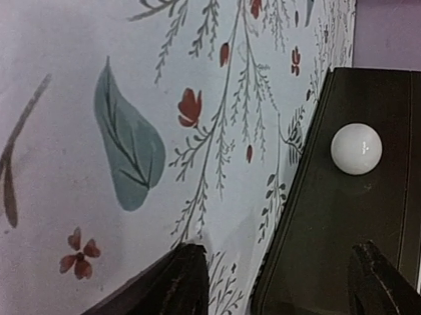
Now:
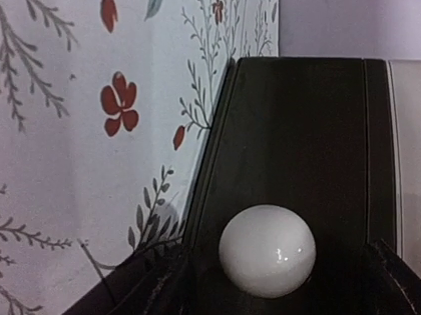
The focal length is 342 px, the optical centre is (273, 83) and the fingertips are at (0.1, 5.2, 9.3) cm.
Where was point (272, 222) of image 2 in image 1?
[360, 129]
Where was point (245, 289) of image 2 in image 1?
[343, 169]
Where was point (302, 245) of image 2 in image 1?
[375, 143]
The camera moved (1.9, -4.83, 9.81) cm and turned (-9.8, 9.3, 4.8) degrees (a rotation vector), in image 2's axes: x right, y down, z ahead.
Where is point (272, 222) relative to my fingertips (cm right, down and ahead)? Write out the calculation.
Same point in image 1: (360, 129)
Lens distortion: small
Corrected for the turn = (360, 129) rotated by (9.8, -9.3, -4.8) degrees = (303, 65)
Disparity in y = 65 - 222 = -157 px
Pixels from centre = 65 - 83 = -18 px
Depth = (focal length * move down - pixels from centre * move ahead) / disparity = (342 * (-4.83) - (-18) * 9.81) / (-157) = (-1651.86 - (-176.58)) / (-157) = -1475.28 / (-157) = 9.4 cm
Right of the camera: about 0.0 cm
Down from the camera: about 4.0 cm
From the fingertips = (right, down, depth) - fingertips = (0.0, 4.0, 9.4) - (0.1, 5.2, 9.3) = (-0.1, -1.2, 0.1) cm
Between the fingers? maybe
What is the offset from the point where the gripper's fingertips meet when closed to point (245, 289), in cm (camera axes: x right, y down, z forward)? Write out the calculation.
Same point in image 1: (343, 169)
Lens distortion: too large to triangulate
Depth by eye: about 8.8 cm
Right of the camera: about -0.8 cm
Down from the camera: about 6.1 cm
From the fingertips = (right, down, depth) - fingertips = (-0.8, 6.1, 8.8) - (0.1, 5.2, 9.3) = (-0.9, 0.9, -0.5) cm
Between the fingers? yes
